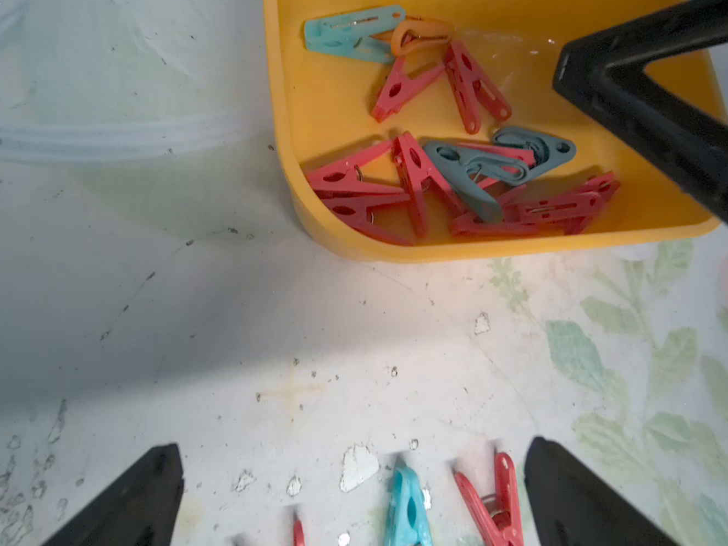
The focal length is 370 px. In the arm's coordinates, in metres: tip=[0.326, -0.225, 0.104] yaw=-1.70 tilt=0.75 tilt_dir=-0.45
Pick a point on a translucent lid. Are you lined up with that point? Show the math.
Translucent lid: at (66, 137)
Going straight down, the gripper lands at: (300, 392)
Error right in the picture: about -0.115 m
Error up in the picture: about 0.112 m
Picture right, in the arm's axes = (cos(yaw), sin(yaw)) = (cos(-1.70), sin(-1.70)) = (-0.129, -0.992)
Picture up, in the arm's axes = (-sin(yaw), cos(yaw)) = (0.992, -0.129)
Move = error right * picture right + error up * picture up = -0.115 * (-0.129, -0.992) + 0.112 * (0.992, -0.129) = (0.126, 0.100) m
Goal = tip + move = (0.326, -0.225) + (0.126, 0.100) = (0.452, -0.125) m
Distance to move = sqrt(0.126^2 + 0.100^2) = 0.161 m
Lined up (within 0.02 m)? 0.161 >= 0.02, so no
